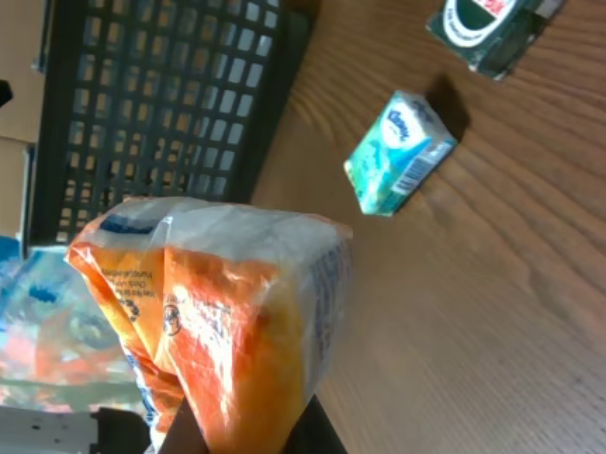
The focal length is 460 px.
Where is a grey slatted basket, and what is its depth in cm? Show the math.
Location: (170, 70)
Edges: (41, 127), (274, 127)
Size in pixels = 274 − 41 = 233 px
True size ≈ 27.0 cm
Distance = focal length × true size ÷ size in pixels = 460 × 27.0 ÷ 233 = 53.3 cm
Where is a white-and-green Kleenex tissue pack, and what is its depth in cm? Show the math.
Location: (407, 142)
Edges: (357, 195), (432, 111)
Size in pixels = √((432 − 357)² + (195 − 111)²) = 113 px
True size ≈ 7.4 cm
Distance = focal length × true size ÷ size in pixels = 460 × 7.4 ÷ 113 = 30.1 cm
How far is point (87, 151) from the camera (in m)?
0.513
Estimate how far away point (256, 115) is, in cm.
55.6
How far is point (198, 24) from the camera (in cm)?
47.9
